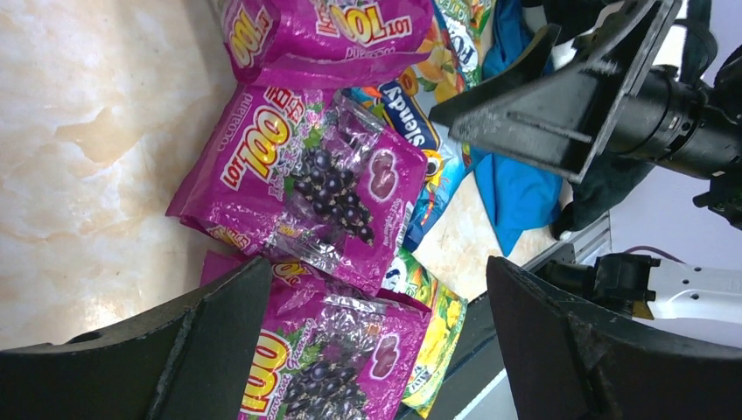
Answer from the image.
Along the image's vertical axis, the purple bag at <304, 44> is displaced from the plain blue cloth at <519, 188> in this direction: up.
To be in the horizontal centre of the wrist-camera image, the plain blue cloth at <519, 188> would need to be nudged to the left.
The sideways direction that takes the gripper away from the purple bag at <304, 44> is right.
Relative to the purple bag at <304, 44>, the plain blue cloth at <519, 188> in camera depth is farther.
